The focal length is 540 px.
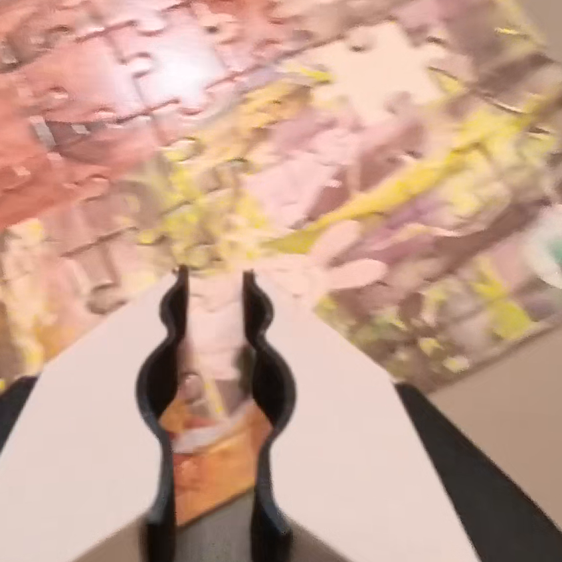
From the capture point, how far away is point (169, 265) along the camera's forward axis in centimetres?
15.8

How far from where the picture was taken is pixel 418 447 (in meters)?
0.083

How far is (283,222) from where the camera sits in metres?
0.169

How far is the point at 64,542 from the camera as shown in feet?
0.203

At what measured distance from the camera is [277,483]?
0.074m

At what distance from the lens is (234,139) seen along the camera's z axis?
0.175 metres

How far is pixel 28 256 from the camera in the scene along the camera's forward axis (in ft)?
0.494

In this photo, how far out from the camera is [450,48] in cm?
20.1
